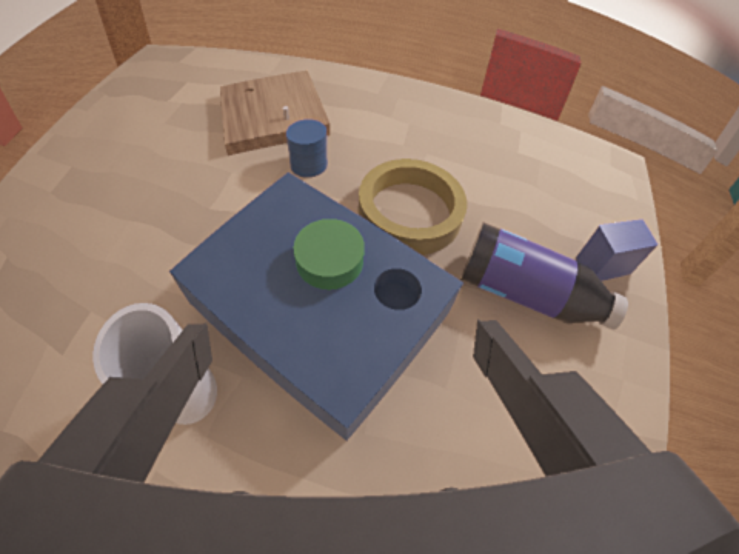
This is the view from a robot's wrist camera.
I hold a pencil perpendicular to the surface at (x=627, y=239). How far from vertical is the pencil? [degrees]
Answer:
0°
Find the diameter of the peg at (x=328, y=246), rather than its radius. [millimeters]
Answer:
48 mm
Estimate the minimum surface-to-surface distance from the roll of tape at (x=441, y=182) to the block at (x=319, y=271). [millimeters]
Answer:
19 mm
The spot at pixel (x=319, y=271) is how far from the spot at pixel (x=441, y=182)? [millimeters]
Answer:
178 mm
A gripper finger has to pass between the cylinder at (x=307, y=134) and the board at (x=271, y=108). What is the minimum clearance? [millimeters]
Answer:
22 mm
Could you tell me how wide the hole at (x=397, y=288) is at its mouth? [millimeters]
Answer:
33 mm
